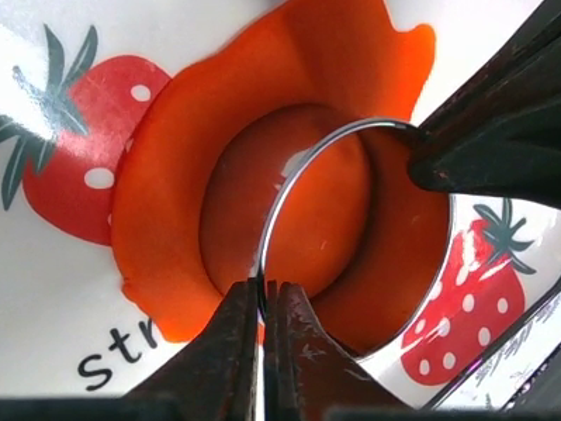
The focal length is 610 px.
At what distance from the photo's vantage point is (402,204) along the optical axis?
7.27 inches

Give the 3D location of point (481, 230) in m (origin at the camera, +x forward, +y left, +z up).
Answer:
(0.250, -0.083, -0.008)

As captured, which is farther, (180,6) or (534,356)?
(534,356)

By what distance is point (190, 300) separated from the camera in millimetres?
172

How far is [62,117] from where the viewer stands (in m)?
0.137

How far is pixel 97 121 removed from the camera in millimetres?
142

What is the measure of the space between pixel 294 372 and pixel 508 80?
0.082m

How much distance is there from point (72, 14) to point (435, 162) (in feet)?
0.303

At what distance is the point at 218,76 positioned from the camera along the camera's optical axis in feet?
0.514

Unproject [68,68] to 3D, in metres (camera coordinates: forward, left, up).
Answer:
(0.134, 0.047, 0.032)

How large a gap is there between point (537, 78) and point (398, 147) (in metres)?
0.052

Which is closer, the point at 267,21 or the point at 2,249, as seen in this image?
the point at 2,249

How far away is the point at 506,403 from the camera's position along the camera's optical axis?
1.059 ft

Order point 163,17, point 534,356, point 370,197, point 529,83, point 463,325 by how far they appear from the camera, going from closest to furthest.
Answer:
point 529,83 → point 163,17 → point 370,197 → point 463,325 → point 534,356

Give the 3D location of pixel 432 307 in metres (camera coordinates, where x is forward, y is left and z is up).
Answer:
(0.246, -0.062, -0.040)

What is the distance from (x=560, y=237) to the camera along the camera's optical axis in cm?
29.0

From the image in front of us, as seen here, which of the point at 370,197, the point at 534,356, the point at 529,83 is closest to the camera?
the point at 529,83

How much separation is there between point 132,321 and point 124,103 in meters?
0.059

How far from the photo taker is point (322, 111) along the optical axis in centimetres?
17.3

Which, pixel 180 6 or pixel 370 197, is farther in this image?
pixel 370 197

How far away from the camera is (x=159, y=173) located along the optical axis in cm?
15.5

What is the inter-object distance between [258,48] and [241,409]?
11.1cm

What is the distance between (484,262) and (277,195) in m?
0.144
